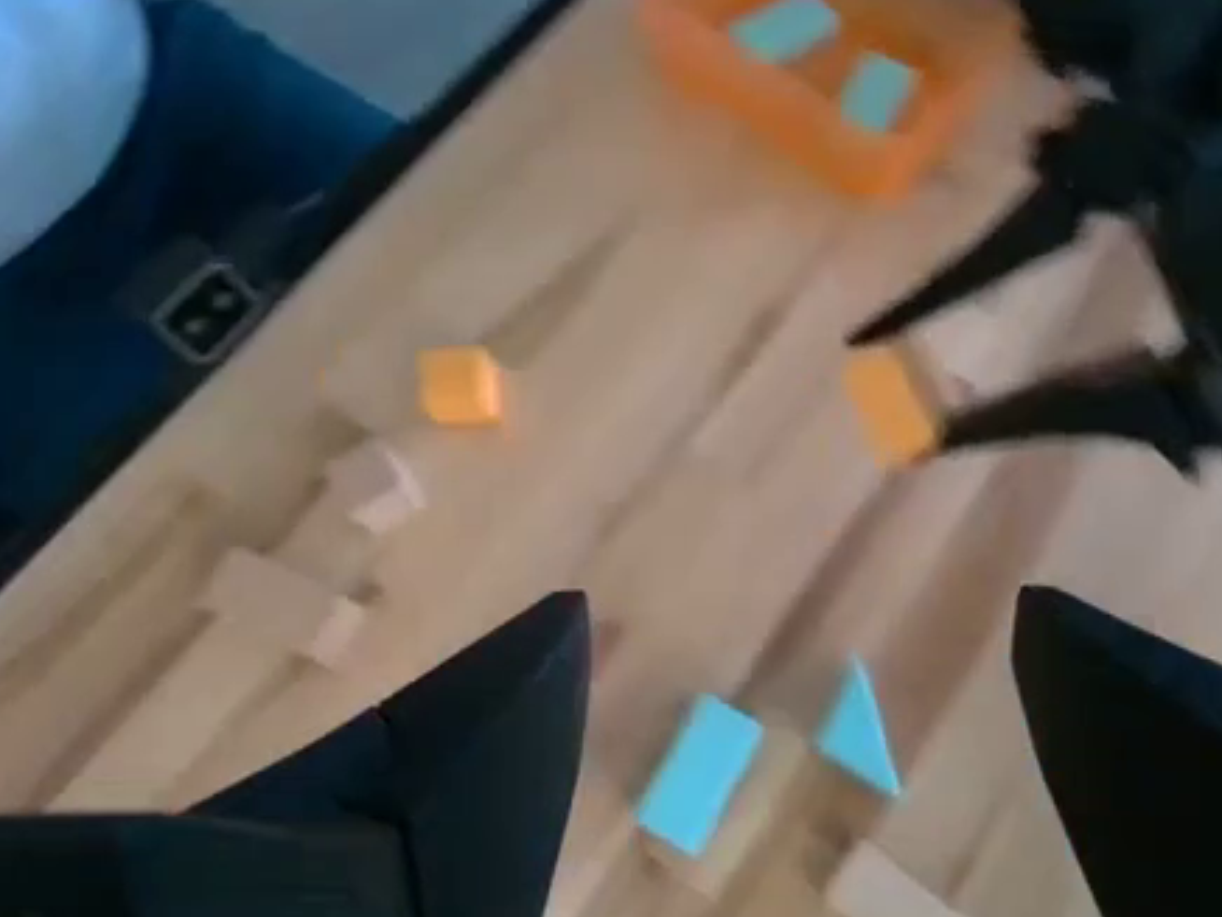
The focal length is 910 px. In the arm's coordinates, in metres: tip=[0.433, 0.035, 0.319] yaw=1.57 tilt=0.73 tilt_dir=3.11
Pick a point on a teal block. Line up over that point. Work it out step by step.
Teal block: at (716, 747)
Going straight down, the gripper lands at: (730, 766)
Gap right in the picture ≈ -0.006 m
Gap up in the picture ≈ 0.008 m
Picture right, in the arm's axes = (cos(yaw), sin(yaw)) = (cos(1.57), sin(1.57)) = (0.001, 1.000)
Picture up, in the arm's axes = (-sin(yaw), cos(yaw)) = (-1.000, 0.001)
Move = gap right × picture right + gap up × picture up = -0.006 × (0.001, 1.000) + 0.008 × (-1.000, 0.001) = (-0.008, -0.006) m
New position = tip + move = (0.433, 0.035) + (-0.008, -0.006) = (0.425, 0.029) m
Distance to move = √((-0.008)² + (-0.006)²) = 0.010 m
Already lined up (within 0.02 m)? 0.010 < 0.02, so yes
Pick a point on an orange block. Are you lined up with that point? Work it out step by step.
Orange block: at (461, 371)
Going straight down, the gripper lands at: (730, 766)
Gap right in the picture ≈ -0.132 m
Gap up in the picture ≈ 0.183 m
Picture right, in the arm's axes = (cos(yaw), sin(yaw)) = (cos(1.57), sin(1.57)) = (0.001, 1.000)
Picture up, in the arm's axes = (-sin(yaw), cos(yaw)) = (-1.000, 0.001)
Move = gap right × picture right + gap up × picture up = -0.132 × (0.001, 1.000) + 0.183 × (-1.000, 0.001) = (-0.183, -0.132) m
New position = tip + move = (0.433, 0.035) + (-0.183, -0.132) = (0.250, -0.097) m
Distance to move = √((-0.183)² + (-0.132)²) = 0.226 m
Lined up (within 0.02 m)? 0.226 ≥ 0.02, so no
